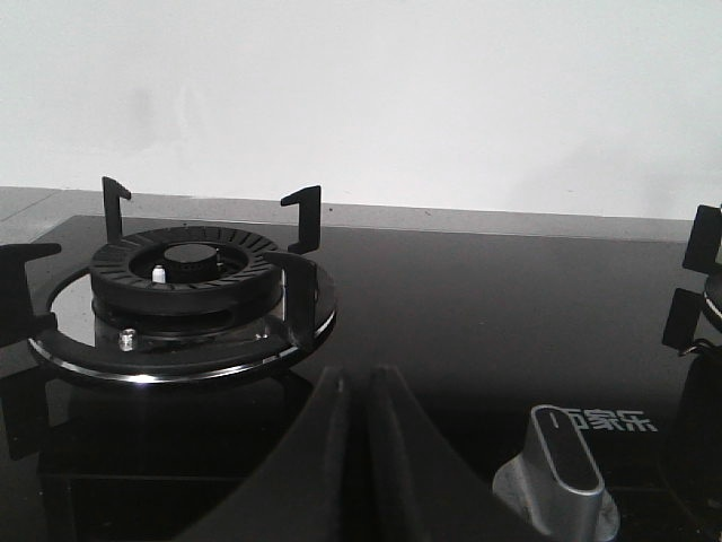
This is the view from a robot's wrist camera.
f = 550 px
In this image, is the spot at (511, 201) over 37 cm away from the camera? Yes or no? Answer: yes
Checking: how far is the spot at (352, 122) from the spot at (511, 201)? Answer: ~19.4 cm
From the camera, how far is the spot at (352, 122)? Answer: ~57.4 cm
In this photo, does the spot at (465, 512) lie less than 5 cm from the point the shot was taken from? Yes or no? Answer: no
